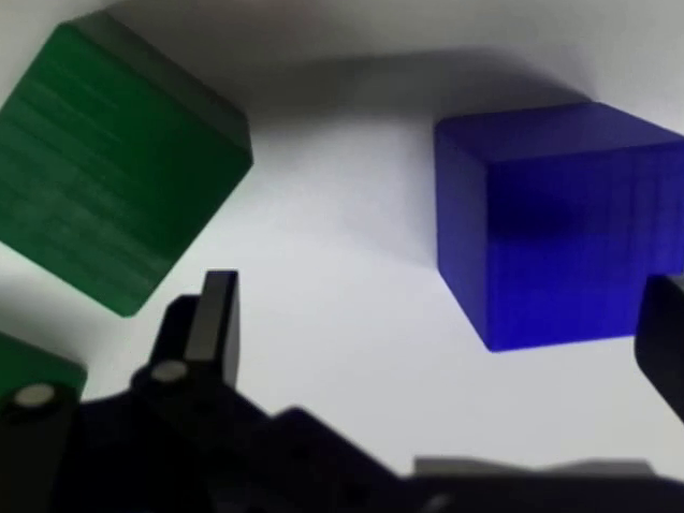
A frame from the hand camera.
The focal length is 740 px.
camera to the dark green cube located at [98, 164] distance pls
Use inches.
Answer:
6.1 inches
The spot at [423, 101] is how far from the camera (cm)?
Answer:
20.9 centimetres
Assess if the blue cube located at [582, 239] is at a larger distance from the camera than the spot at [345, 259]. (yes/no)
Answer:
no
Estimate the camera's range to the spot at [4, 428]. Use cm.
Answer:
10.0 centimetres
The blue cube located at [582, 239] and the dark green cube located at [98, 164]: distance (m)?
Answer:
0.112 metres
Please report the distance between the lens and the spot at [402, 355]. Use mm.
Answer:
241 millimetres
